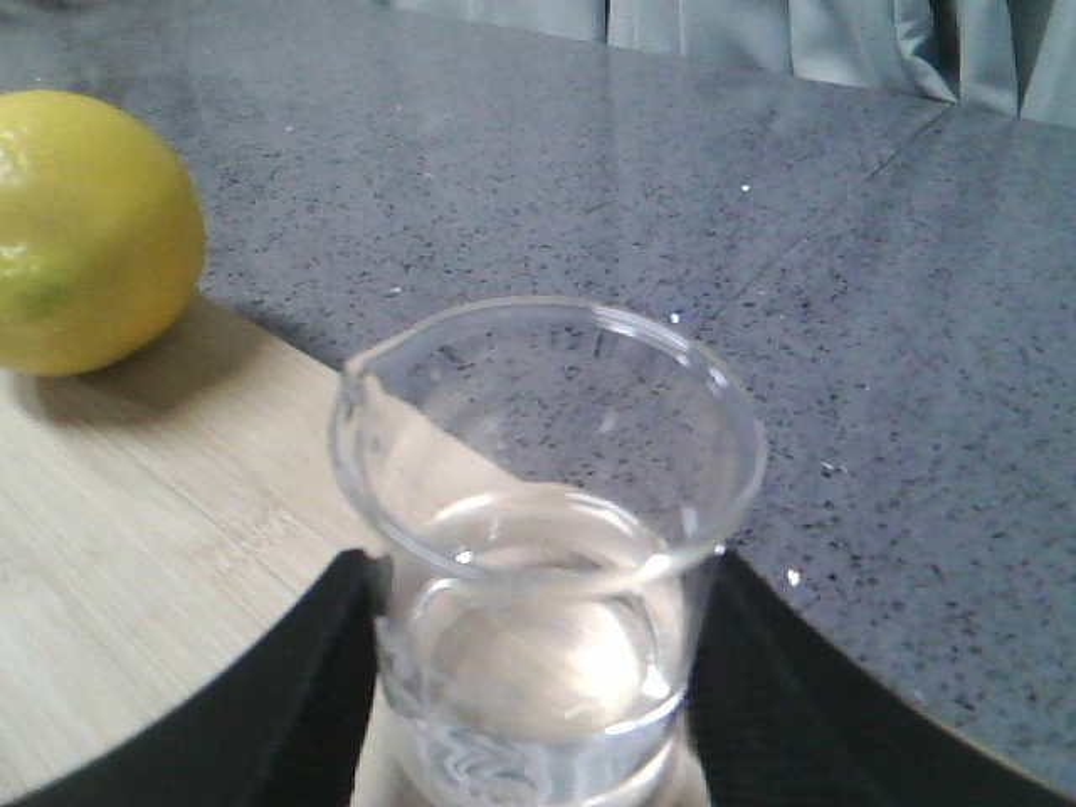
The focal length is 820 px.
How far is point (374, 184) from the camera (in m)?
0.346
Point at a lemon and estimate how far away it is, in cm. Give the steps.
Pixel: (103, 236)
Endpoints: (102, 103), (102, 365)
Apparent size = 365 - 103 = 262 px
Actual size ~ 6.0 cm
Depth = focal length * actual size / apparent size = 820 * 6.0 / 262 = 18.8 cm
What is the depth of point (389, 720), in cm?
12.6
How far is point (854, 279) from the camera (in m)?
0.269
